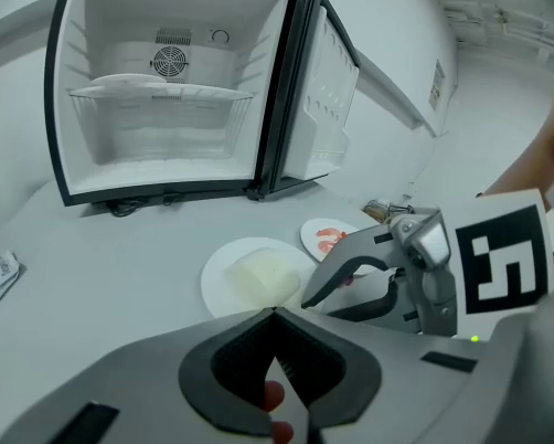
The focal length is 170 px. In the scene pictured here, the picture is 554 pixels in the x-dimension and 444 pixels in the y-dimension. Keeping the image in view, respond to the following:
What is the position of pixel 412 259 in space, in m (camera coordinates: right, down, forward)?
(0.101, 0.027, 0.104)

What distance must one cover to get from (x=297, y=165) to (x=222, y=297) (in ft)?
0.967

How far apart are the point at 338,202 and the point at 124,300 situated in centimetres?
53.5

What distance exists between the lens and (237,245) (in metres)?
0.236

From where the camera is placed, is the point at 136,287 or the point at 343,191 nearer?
the point at 136,287

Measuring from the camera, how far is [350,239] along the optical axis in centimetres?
14.2

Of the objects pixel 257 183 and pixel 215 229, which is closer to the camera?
pixel 215 229

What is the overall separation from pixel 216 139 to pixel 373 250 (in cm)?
51.3

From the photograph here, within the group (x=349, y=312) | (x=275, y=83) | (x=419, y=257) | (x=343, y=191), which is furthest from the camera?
(x=343, y=191)

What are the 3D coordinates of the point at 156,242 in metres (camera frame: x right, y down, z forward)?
(-0.191, 0.031, 0.226)

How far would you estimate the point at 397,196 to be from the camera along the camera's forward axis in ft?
7.175

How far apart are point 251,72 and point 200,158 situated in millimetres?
247

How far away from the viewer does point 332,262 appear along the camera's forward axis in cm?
14.9

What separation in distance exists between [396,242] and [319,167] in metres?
0.414

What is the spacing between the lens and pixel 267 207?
38.4 cm

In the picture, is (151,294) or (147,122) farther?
(147,122)

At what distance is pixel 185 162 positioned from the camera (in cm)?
35.9

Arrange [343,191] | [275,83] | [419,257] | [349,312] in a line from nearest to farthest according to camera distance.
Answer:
[419,257] → [349,312] → [275,83] → [343,191]

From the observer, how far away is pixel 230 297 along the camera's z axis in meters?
0.173

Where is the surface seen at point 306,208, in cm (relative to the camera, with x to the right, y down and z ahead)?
(7.5, -3.5, 42.1)

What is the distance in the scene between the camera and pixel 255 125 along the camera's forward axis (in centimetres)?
32.6

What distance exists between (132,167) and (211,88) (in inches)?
9.32

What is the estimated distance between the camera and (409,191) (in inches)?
88.92
